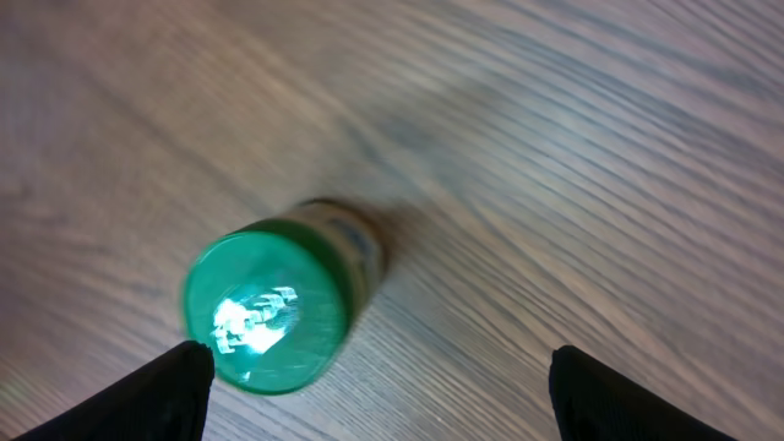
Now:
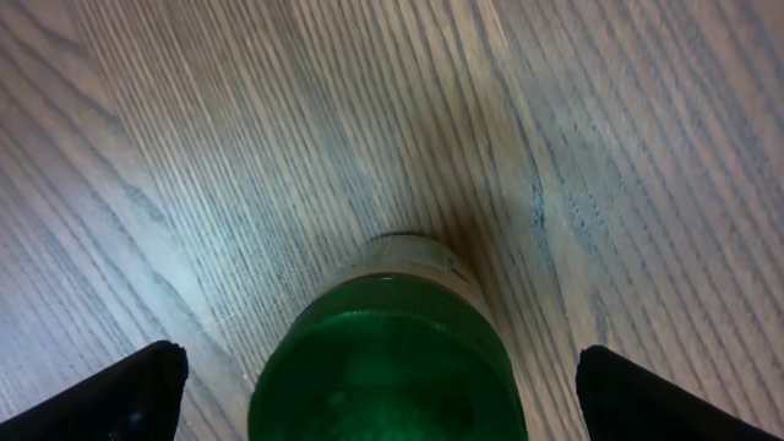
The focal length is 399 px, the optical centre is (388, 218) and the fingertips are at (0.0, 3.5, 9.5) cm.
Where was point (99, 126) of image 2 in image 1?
[97, 257]
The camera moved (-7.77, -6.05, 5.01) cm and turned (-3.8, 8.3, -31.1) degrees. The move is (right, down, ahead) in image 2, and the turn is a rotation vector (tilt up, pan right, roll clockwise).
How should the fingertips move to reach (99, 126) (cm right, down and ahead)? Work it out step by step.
In image 1: (97, 257)
Lens distortion: small
With the camera's turn undone = (97, 257) rotated by (3.8, -8.3, 31.1) degrees = (30, 41)
Shift in y = 41 - 126 = -85 px
Pixels from centre = 41 - 218 = -177 px
Depth = (focal length * move down - pixels from centre * move ahead) / shift = (399 * (-6.05) - (-177) * 5.01) / (-85) = (-2413.95 - (-886.77)) / (-85) = -1527.18 / (-85) = 18.0 cm
Right of the camera: about -13.2 cm
Down from the camera: about -4.2 cm
From the fingertips = (right, down, depth) - fingertips = (-13.2, -4.2, 18.0) - (0.0, 3.5, 9.5) = (-13.2, -7.7, 8.5) cm
Between the fingers? no
